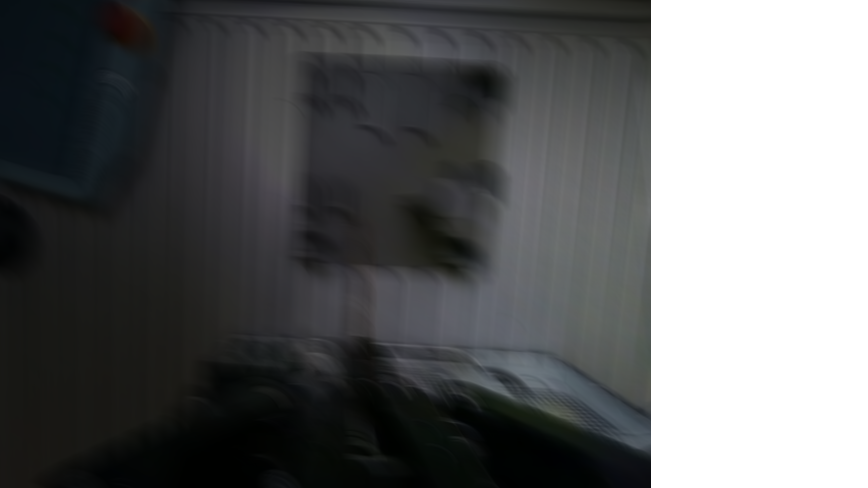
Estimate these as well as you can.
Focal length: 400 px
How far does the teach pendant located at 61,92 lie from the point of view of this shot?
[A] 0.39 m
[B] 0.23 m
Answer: [A] 0.39 m
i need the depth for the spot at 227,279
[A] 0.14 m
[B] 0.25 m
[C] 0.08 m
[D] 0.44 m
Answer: [D] 0.44 m
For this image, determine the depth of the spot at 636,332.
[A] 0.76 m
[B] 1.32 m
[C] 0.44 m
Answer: [C] 0.44 m
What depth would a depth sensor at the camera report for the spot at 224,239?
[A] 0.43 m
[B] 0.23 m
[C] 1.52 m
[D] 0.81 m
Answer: [A] 0.43 m
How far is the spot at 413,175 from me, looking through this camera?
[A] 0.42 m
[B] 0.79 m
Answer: [A] 0.42 m
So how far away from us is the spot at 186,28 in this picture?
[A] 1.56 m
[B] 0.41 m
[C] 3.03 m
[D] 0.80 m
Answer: [B] 0.41 m
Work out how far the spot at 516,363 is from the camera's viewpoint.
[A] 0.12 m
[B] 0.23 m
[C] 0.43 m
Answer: [C] 0.43 m
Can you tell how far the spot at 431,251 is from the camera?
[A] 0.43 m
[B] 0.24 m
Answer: [A] 0.43 m
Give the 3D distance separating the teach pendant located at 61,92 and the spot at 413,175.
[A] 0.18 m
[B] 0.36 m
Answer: [B] 0.36 m
